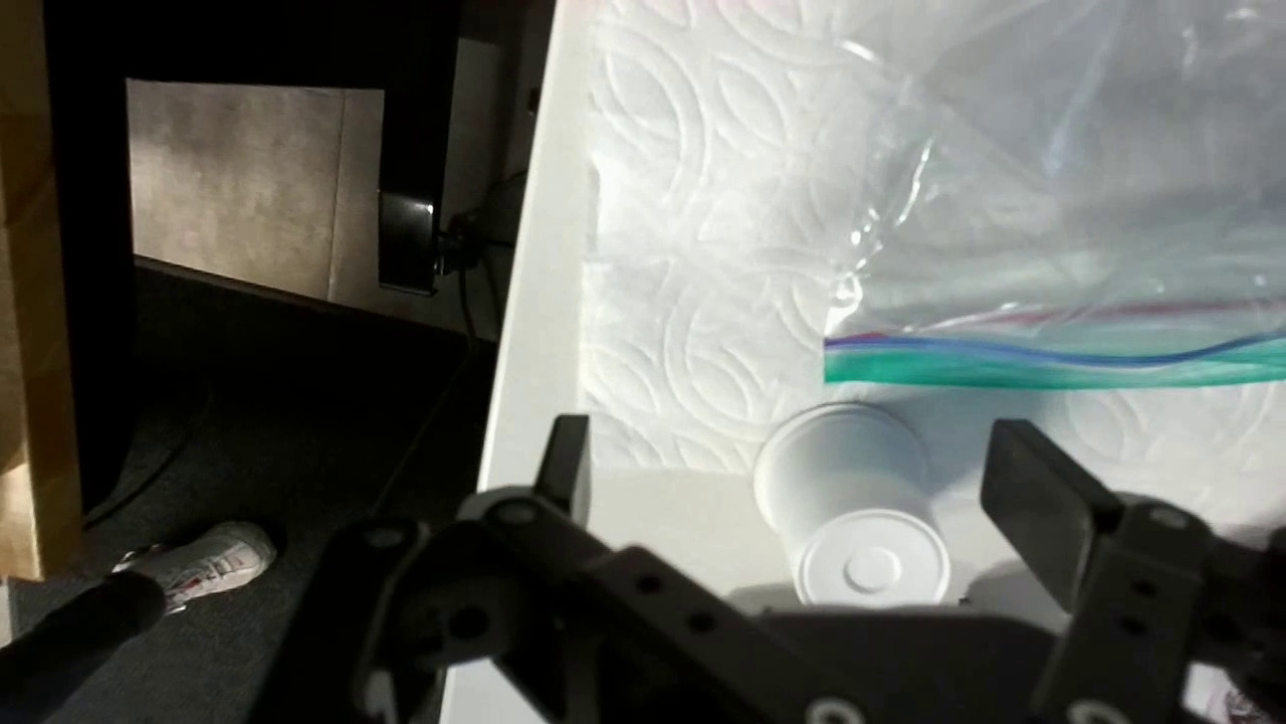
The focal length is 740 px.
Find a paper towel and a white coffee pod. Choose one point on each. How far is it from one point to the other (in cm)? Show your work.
Paper towel: pixel (693, 303), depth ≈ 21.2 cm
White coffee pod: pixel (853, 502), depth ≈ 18.4 cm
Offset across the image ≈ 6.4 cm
Depth offset = 21.2 - 18.4 = 2.8 cm
Distance = √(offset across the image² + depth offset²) = √(6.4² + 2.8²) = 7.0 cm
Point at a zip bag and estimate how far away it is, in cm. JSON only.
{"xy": [1085, 240], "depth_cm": 19.9}
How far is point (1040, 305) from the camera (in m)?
0.205
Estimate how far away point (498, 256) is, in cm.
121.0
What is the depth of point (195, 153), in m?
1.188
